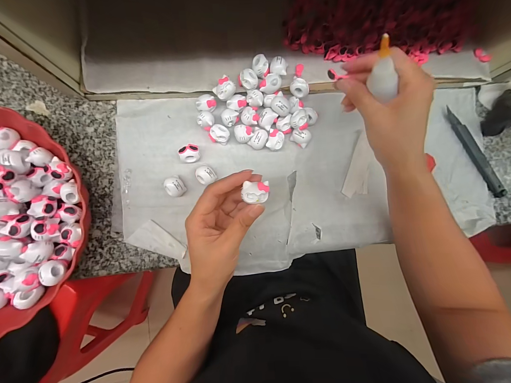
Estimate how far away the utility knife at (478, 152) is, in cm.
30.8
